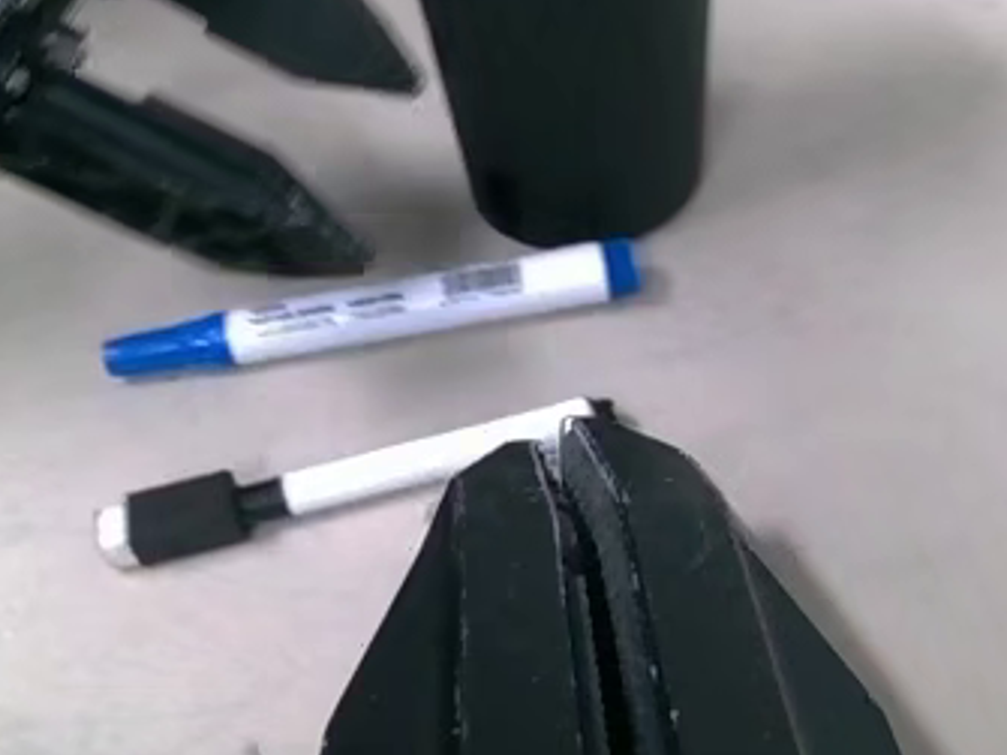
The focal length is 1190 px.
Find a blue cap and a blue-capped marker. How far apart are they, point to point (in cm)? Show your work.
Blue cap: pixel (196, 344), depth: about 28.3 cm
Blue-capped marker: pixel (569, 278), depth: about 27.5 cm
Gap across the image: about 8.9 cm
Depth gap = 28.3 - 27.5 = 0.8 cm
Distance = sqrt(gap across the image^2 + depth gap^2) = sqrt(8.9^2 + 0.8^2) = 8.9 cm
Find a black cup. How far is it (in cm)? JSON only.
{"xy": [551, 22], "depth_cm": 25.6}
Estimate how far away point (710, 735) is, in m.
0.063
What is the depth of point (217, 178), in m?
0.224
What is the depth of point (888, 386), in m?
0.243
